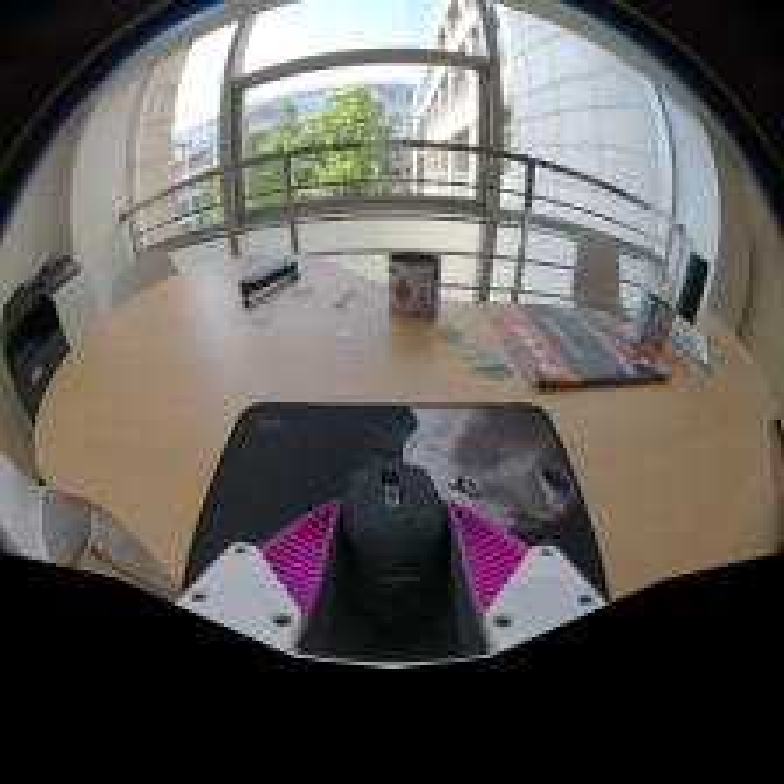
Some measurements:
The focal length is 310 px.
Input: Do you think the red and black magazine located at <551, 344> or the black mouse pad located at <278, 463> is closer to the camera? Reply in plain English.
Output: The black mouse pad is closest.
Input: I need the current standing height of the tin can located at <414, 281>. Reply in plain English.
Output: It stands 83 millimetres high.
